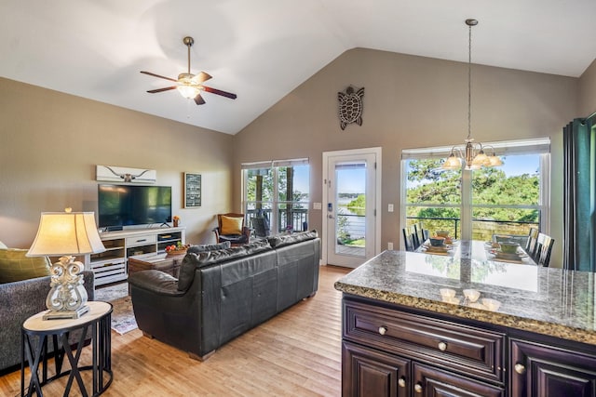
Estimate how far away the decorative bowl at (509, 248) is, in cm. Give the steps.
Endpoints: (499, 245), (518, 246)
Actual span ~ 17.1 cm
Span in pixels = sqrt((518 - 499)**2 + (246 - 245)**2) = 19 px
Focal length ~ 290 px
Distance from the camera = focal length * actual span / span in pixels = 290 * 17.1 / 19 = 261.0 cm
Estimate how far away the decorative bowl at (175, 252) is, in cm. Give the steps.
Endpoints: (165, 251), (187, 250)
Actual span ~ 29.5 cm
Span in pixels = sqrt((187 - 165)**2 + (251 - 250)**2) = 22 px
Distance from the camera = focal length * actual span / span in pixels = 290 * 29.5 / 22 = 388.9 cm
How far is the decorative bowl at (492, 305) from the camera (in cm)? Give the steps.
Endpoints: (481, 300), (500, 306)
Actual span ~ 7.7 cm
Span in pixels = sqrt((500 - 481)**2 + (306 - 300)**2) = 20 px
Distance from the camera = focal length * actual span / span in pixels = 290 * 7.7 / 20 = 111.7 cm
